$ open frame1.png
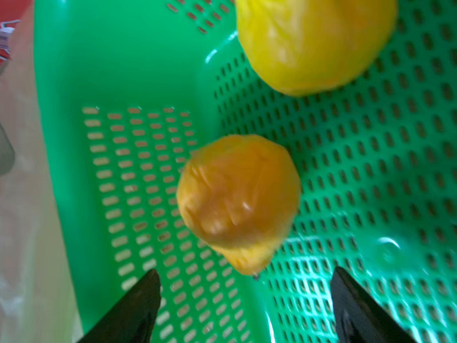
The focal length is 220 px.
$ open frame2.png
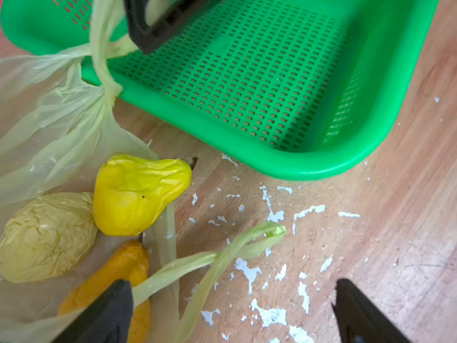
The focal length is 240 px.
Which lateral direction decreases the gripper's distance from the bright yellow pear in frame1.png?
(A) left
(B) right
B
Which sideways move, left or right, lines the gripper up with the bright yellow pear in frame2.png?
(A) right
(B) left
B
